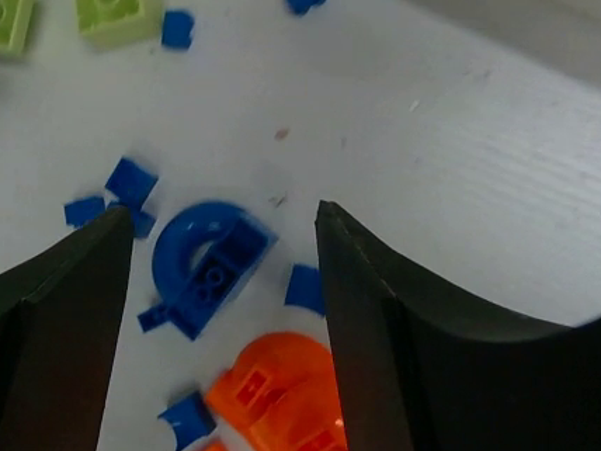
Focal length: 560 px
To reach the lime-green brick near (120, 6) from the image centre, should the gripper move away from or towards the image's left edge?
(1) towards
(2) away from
(1) towards
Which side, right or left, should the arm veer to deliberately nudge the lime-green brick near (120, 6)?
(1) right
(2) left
(2) left
